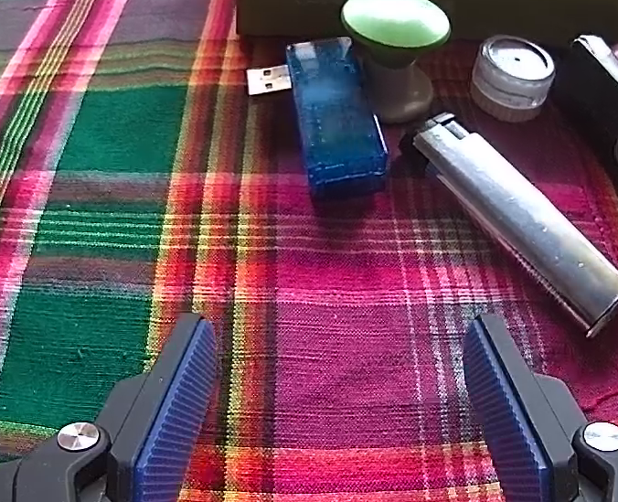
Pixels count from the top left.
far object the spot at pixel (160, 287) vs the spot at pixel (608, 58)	the spot at pixel (608, 58)
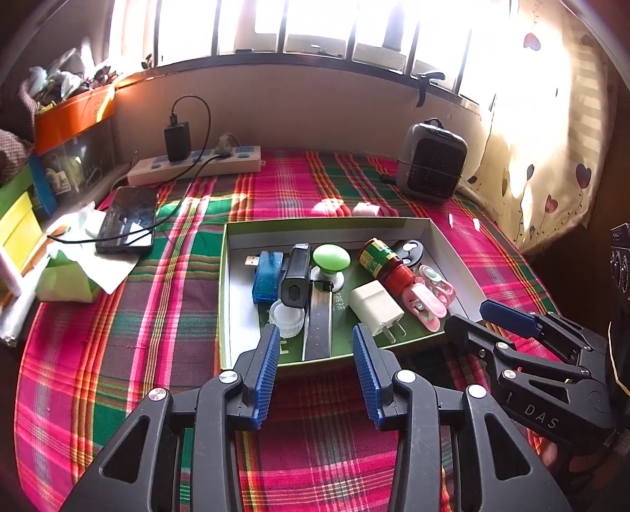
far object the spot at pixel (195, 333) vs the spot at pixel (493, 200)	the spot at pixel (493, 200)
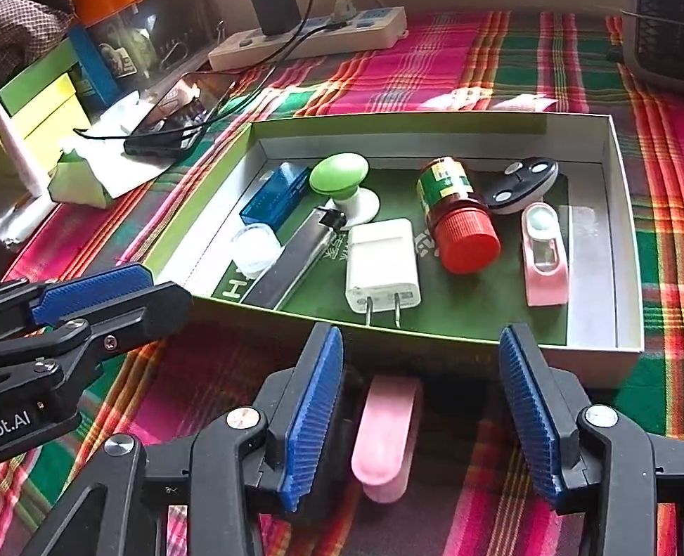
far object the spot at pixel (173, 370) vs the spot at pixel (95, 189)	the spot at pixel (95, 189)
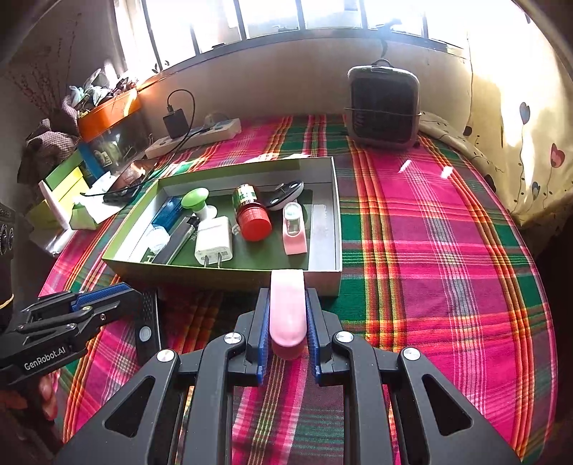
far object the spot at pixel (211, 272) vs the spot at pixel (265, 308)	the spot at pixel (211, 272)
